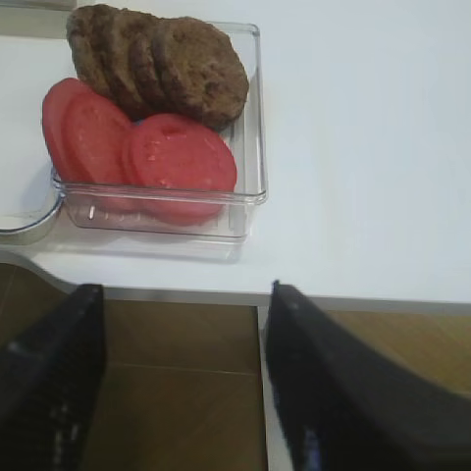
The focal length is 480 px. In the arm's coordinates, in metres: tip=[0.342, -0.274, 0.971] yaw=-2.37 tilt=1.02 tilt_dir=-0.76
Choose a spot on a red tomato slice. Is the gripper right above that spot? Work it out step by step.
Red tomato slice: pixel (67, 88)
Where the gripper would land: (199, 450)
Error right in the image: about -0.083 m
Error up in the image: about 0.203 m
Image right, in the arm's axes = (cos(yaw), sin(yaw)) = (cos(-2.37), sin(-2.37)) = (-0.717, -0.697)
Image up, in the arm's axes = (-sin(yaw), cos(yaw)) = (0.697, -0.717)
Move = error right * image right + error up * image up = -0.083 * (-0.717, -0.697) + 0.203 * (0.697, -0.717) = (0.201, -0.088) m
Goal = tip + move = (0.342, -0.274) + (0.201, -0.088) = (0.543, -0.362) m
Length of the move = sqrt(0.201^2 + (-0.088)^2) = 0.219 m
Lined up (within 0.02 m)? 0.219 >= 0.02, so no
